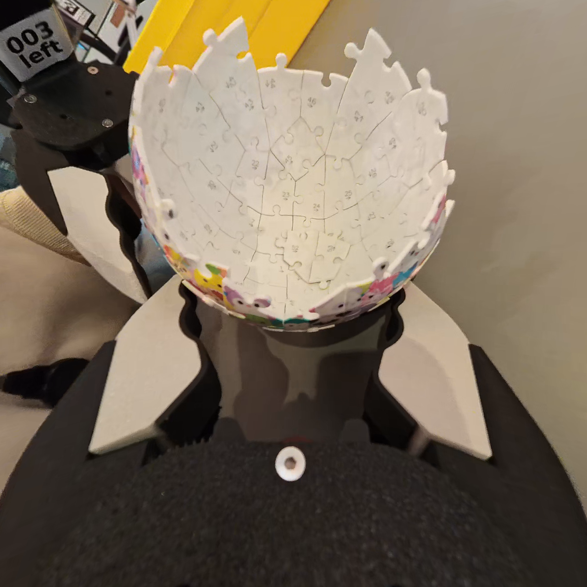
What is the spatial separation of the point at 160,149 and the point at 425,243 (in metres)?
0.100

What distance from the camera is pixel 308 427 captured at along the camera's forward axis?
15.0cm

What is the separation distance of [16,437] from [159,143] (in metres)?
0.228

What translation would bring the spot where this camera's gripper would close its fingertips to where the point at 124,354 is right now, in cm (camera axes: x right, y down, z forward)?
(-5.2, 2.9, -6.7)

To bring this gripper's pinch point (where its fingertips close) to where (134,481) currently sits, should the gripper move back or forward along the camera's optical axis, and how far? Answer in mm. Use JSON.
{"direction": "back", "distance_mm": 97}

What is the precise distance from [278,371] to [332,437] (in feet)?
0.179

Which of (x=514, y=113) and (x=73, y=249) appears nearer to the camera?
(x=514, y=113)

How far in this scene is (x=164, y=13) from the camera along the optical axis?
1.113 ft

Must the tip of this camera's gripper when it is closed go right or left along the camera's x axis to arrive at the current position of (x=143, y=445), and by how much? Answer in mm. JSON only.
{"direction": "left", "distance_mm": 33}

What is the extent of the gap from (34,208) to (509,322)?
41.0 cm

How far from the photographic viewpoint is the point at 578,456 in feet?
0.293

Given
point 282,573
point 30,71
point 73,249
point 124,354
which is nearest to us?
point 282,573

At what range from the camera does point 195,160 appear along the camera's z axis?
4.28 inches

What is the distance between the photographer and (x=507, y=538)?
1.70 inches

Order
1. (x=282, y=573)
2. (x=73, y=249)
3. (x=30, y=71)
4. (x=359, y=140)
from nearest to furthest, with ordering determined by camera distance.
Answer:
(x=282, y=573)
(x=359, y=140)
(x=30, y=71)
(x=73, y=249)

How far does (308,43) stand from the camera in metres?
0.280

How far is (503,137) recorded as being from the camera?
135 millimetres

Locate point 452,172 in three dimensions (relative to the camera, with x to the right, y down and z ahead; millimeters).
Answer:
(54, -41, 84)

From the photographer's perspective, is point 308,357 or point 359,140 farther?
point 308,357

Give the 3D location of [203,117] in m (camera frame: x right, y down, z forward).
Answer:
(-0.039, -0.076, 0.107)

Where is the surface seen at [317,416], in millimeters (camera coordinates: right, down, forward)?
(14, 74, 149)

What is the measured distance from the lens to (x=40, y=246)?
250 millimetres

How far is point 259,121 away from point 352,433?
0.139 metres

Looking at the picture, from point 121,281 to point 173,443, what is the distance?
10.9 centimetres

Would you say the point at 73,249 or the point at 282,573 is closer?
the point at 282,573

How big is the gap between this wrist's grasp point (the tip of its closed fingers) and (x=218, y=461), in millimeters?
105

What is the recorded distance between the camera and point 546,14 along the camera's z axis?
141 mm
